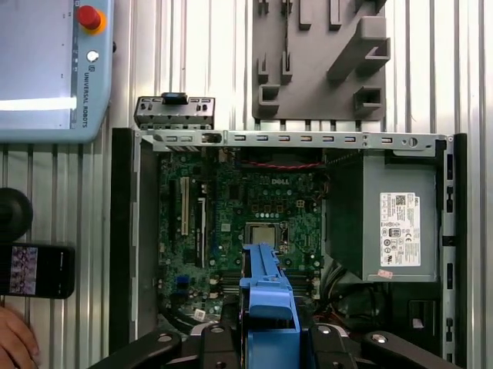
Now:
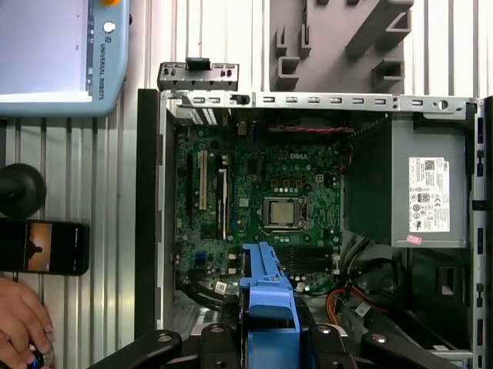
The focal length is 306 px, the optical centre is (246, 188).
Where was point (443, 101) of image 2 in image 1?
[412, 139]
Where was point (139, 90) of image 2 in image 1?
[114, 128]
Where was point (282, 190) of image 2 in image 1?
[263, 215]
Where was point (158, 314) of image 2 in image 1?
hidden
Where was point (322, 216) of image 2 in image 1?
[303, 240]
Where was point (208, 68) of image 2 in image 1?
[184, 103]
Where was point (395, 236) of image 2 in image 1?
[366, 270]
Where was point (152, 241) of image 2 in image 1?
[126, 276]
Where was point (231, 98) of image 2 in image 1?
[203, 137]
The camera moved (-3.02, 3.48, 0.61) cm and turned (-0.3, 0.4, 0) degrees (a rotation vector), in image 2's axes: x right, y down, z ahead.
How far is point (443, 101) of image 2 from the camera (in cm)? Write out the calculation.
Same point in image 1: (412, 139)
Lens distortion: small
With the camera's turn undone = (412, 139) rotated by (0.3, -0.4, 0) degrees = (409, 138)
Shift in y = 138 - 101 = 37 px
Pixels from centre = 138 - 188 = -50 px
Depth = (focal length * move down - pixels from centre * move ahead) / shift = (306 * 3.48 - (-50) * 0.61) / 37 = (1064.88 - (-30.5)) / 37 = 1095.38 / 37 = 29.6 cm
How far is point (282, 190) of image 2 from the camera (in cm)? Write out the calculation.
Same point in image 1: (263, 215)
Lens distortion: small
With the camera's turn undone = (263, 215) rotated by (0.3, -0.4, 0) degrees = (261, 213)
Shift in y = 213 - 190 = 23 px
Pixels from centre = 213 - 188 = 25 px
Depth = (focal length * move down - pixels from centre * move ahead) / shift = (306 * 3.48 - 25 * 0.61) / 23 = (1064.88 - 15.25) / 23 = 1049.63 / 23 = 45.6 cm
